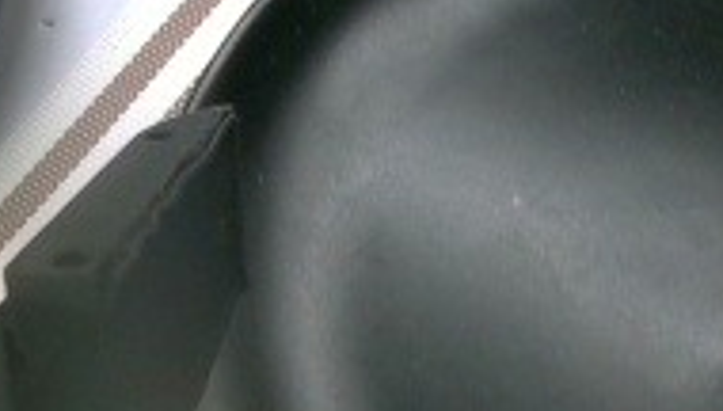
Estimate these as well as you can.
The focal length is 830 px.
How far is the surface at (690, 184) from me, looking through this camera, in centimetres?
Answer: The surface at (690, 184) lies at roughly 16.1 centimetres from the camera.
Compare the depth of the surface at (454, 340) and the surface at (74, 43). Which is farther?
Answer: Between the surface at (454, 340) and the surface at (74, 43), the one lying at greater depth is the surface at (74, 43).
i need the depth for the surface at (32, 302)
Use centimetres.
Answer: The surface at (32, 302) lies at roughly 7.0 centimetres from the camera.
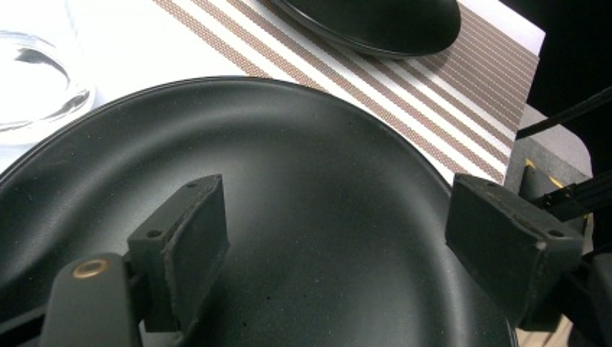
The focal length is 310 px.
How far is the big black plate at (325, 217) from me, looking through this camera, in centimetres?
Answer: The big black plate at (325, 217) lies at roughly 15.9 centimetres from the camera.
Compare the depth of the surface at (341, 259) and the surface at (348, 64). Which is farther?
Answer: Between the surface at (341, 259) and the surface at (348, 64), the one lying at greater depth is the surface at (348, 64).
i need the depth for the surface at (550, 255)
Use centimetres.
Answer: The surface at (550, 255) lies at roughly 6.4 centimetres from the camera.
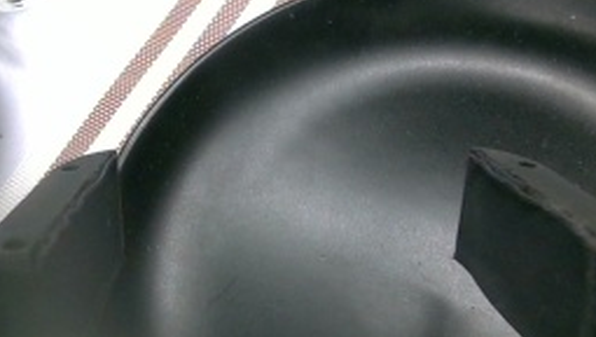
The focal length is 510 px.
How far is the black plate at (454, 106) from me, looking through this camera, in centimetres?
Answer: The black plate at (454, 106) lies at roughly 17.4 centimetres from the camera.
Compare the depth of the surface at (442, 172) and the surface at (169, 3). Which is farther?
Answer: Between the surface at (442, 172) and the surface at (169, 3), the one lying at greater depth is the surface at (169, 3).
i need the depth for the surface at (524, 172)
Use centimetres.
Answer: The surface at (524, 172) lies at roughly 9.4 centimetres from the camera.
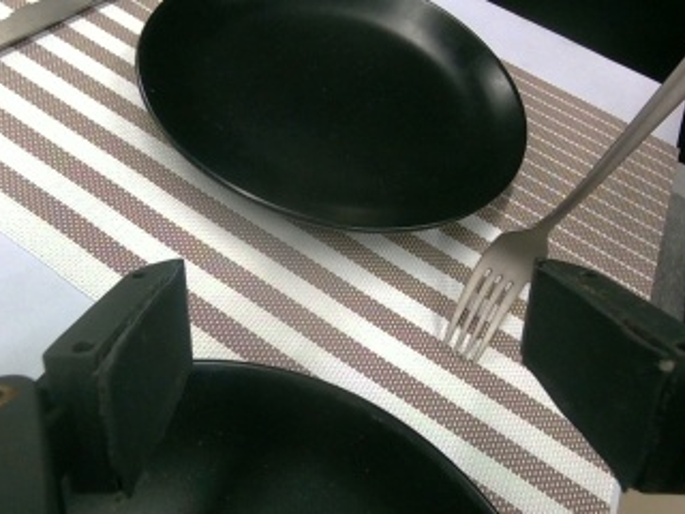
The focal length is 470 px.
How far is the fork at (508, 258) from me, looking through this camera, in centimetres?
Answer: The fork at (508, 258) lies at roughly 22.5 centimetres from the camera.
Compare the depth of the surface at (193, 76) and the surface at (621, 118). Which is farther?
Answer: Between the surface at (193, 76) and the surface at (621, 118), the one lying at greater depth is the surface at (621, 118).
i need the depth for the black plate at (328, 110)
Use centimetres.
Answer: The black plate at (328, 110) lies at roughly 26.1 centimetres from the camera.
